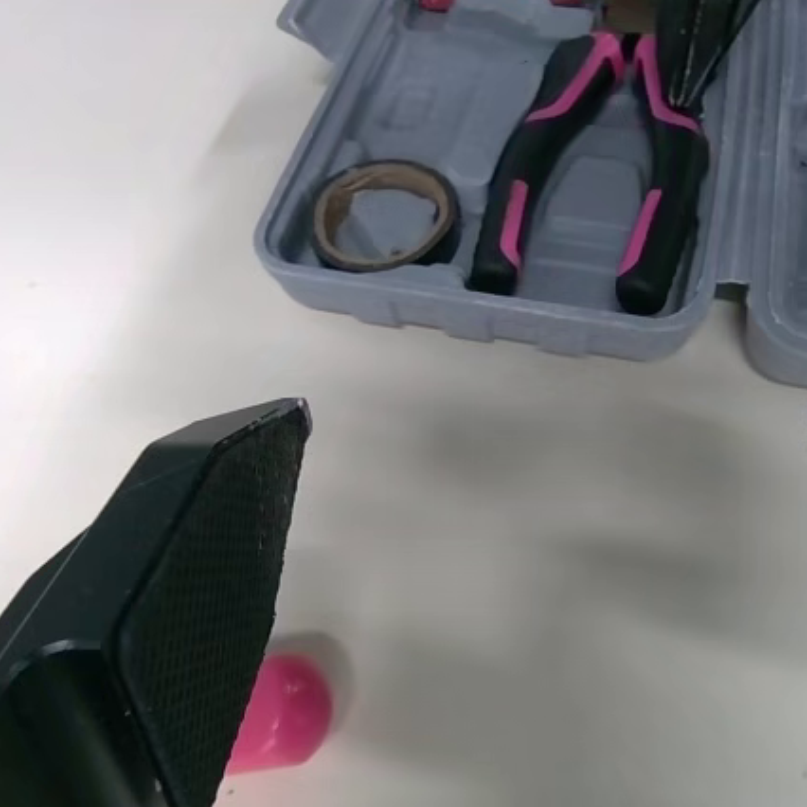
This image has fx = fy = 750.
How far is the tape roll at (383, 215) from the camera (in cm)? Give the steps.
Physical size ≈ 4.1 cm
Edge pixels: (313, 215), (459, 215)
Size in the image = 459 - 313 = 146 px
Depth = focal length * physical size / size in the image = 750 * 4.1 / 146 = 21.1 cm
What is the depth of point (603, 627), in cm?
16.0
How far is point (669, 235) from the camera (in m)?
0.185
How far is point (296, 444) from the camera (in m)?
0.099
